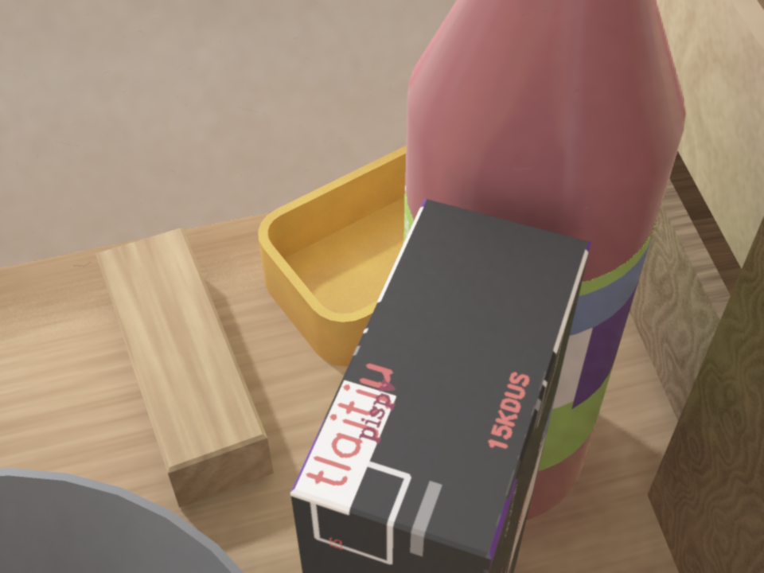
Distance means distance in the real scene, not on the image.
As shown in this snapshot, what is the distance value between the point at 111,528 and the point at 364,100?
397 mm

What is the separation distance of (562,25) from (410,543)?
0.123 meters

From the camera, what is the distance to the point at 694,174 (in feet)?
1.241

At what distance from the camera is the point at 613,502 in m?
0.422

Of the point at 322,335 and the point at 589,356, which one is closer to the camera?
the point at 589,356

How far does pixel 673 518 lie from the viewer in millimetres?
400

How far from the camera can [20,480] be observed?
14.97 inches

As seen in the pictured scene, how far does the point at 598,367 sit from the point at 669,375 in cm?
9.7

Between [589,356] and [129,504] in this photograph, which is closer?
[589,356]

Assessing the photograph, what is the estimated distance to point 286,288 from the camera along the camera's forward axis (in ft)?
1.506

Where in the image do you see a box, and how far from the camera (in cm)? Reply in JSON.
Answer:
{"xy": [443, 403], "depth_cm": 22.8}

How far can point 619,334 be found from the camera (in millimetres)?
346

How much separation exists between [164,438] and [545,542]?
15.1 cm

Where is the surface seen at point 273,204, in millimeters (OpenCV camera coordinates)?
(-77, -59, 760)

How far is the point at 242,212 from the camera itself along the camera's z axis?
759mm

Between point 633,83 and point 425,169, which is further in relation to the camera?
point 425,169

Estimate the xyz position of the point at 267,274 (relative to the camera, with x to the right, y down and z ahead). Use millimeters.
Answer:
(-51, -5, 475)

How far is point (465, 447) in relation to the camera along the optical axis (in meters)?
0.221
